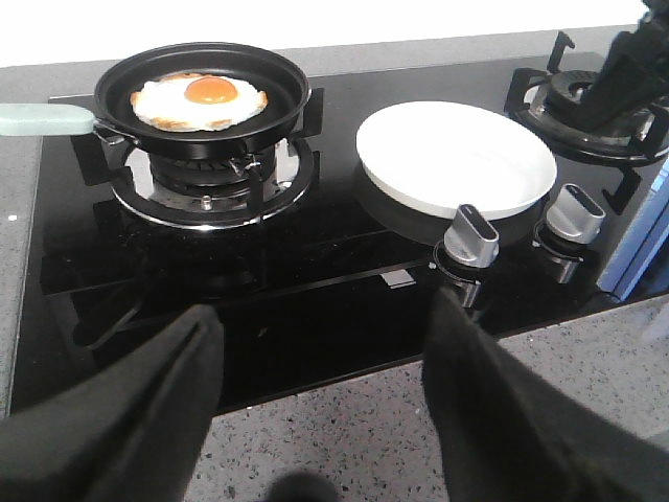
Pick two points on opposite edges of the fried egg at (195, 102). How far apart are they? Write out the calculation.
Real size ≈ 10.7 cm
Endpoints: (131, 102), (267, 102)
Size in the image = 267 − 131 = 136 px
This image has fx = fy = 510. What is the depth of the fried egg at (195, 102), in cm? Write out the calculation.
Distance from the camera = focal length × real size ÷ size in the image = 510 × 10.7 ÷ 136 = 40.1 cm
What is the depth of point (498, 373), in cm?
8.7
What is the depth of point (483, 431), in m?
0.089
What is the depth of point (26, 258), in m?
0.374
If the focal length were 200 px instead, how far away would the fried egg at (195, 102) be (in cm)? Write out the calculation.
Distance from the camera = focal length × real size ÷ size in the image = 200 × 10.7 ÷ 136 = 15.7 cm
